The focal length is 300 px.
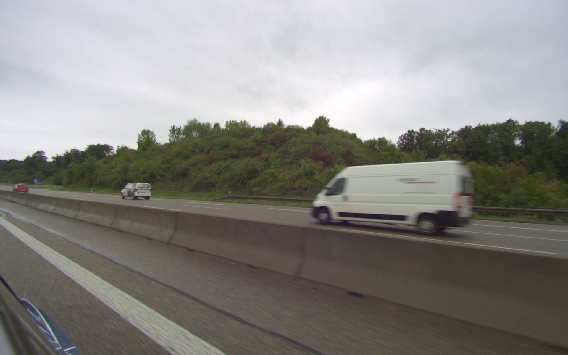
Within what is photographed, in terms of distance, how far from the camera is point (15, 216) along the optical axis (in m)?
13.7

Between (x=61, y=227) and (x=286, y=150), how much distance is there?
36.7 meters

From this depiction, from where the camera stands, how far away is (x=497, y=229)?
27.9 feet

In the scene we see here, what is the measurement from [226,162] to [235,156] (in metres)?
1.89

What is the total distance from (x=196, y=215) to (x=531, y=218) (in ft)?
43.8

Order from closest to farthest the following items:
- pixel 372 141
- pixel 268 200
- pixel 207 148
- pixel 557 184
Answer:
pixel 557 184
pixel 268 200
pixel 372 141
pixel 207 148

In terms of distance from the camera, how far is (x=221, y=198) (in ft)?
131

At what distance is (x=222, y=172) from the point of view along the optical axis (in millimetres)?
45085

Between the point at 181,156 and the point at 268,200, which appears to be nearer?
the point at 268,200

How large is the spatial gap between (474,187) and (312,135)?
36.8 metres

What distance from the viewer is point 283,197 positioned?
110ft

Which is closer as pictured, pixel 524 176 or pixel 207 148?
pixel 524 176

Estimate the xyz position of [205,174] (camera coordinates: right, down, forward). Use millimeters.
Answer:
(-11432, -377, 45730)

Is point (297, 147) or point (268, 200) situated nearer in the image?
point (268, 200)

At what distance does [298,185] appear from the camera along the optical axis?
32748 millimetres

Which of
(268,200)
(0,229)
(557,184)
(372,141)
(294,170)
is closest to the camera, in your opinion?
(557,184)

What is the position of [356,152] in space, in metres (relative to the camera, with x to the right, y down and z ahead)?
(10.11, -3.07, 38.90)

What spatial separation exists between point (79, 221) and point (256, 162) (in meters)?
30.2

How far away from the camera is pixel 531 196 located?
806cm

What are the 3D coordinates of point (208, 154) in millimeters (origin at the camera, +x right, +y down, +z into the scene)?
(-13232, -3989, 54906)

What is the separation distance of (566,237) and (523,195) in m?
1.33

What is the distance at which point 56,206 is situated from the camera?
15.3 m

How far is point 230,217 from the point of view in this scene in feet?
47.4
